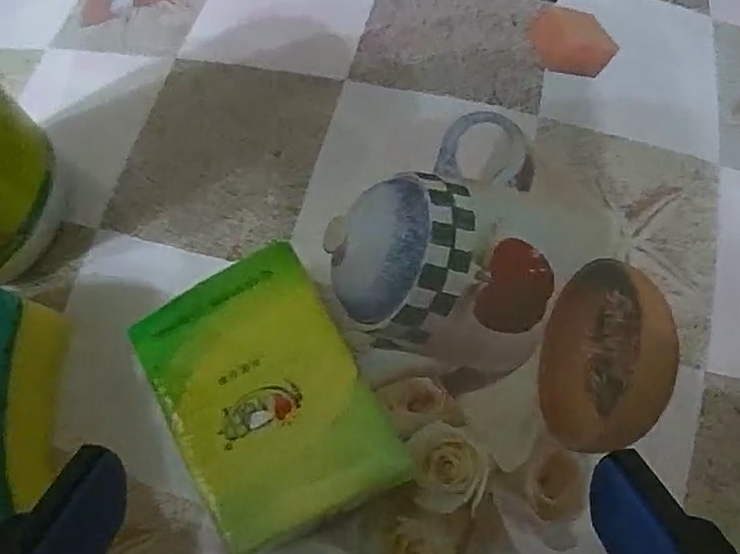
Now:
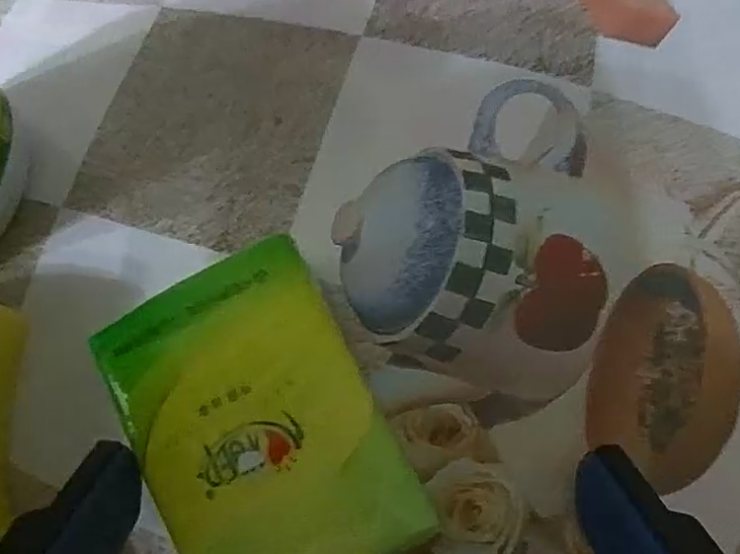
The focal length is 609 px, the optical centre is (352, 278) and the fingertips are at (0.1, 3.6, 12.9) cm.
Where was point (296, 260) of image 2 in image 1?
[296, 264]
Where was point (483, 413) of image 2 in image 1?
[451, 385]
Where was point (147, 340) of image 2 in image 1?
[177, 326]
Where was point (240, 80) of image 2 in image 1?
[245, 120]
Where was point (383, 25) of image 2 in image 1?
[363, 69]
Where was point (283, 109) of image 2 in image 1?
[281, 143]
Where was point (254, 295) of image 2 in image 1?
[261, 290]
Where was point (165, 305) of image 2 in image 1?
[190, 298]
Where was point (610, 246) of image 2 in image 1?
[555, 246]
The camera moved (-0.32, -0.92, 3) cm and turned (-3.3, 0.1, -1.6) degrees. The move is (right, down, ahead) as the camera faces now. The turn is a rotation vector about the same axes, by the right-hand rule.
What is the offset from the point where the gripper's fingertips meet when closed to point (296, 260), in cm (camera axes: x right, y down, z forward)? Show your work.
In image 1: (296, 264)
Lens distortion: small
Without the rotation = (296, 264) rotated by (3.3, -0.1, 1.6) degrees = (296, 227)
Shift in y = 227 - 260 = -33 px
Pixels from centre = 227 - 278 = -51 px
Depth = (focal length · move down - pixels from centre · move ahead) / shift = (609 · (-0.92) - (-51) · 3) / (-33) = (-560.28 - (-153)) / (-33) = -407.28 / (-33) = 12.3 cm
Right of the camera = (x - centre x) · depth / focal length = (296 - 352) · 12.3 / 609 = -1.1 cm
Down from the camera = (y - centre y) · depth / focal length = (260 - 278) · 12.3 / 609 = -0.4 cm
Offset = (right, down, depth) - fingertips = (-1.1, -0.4, 12.3) - (0.1, 3.6, 12.9) = (-1.2, -4.0, -0.6) cm
Between the fingers? no
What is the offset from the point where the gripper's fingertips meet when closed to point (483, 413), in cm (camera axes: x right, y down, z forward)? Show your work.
In image 1: (451, 385)
Lens distortion: small
Without the rotation = (451, 385) rotated by (3.3, -0.1, 1.6) degrees = (447, 352)
Shift in y = 352 - 413 = -61 px
Pixels from centre = 352 - 278 = 74 px
Depth = (focal length · move down - pixels from centre · move ahead) / shift = (609 · (-0.92) - 74 · 3) / (-61) = (-560.28 - 222) / (-61) = -782.28 / (-61) = 12.8 cm
Right of the camera = (x - centre x) · depth / focal length = (483 - 352) · 12.8 / 609 = 2.8 cm
Down from the camera = (y - centre y) · depth / focal length = (413 - 278) · 12.8 / 609 = 2.8 cm
Offset = (right, down, depth) - fingertips = (2.8, 2.8, 12.8) - (0.1, 3.6, 12.9) = (2.7, -0.8, -0.1) cm
Between the fingers? maybe
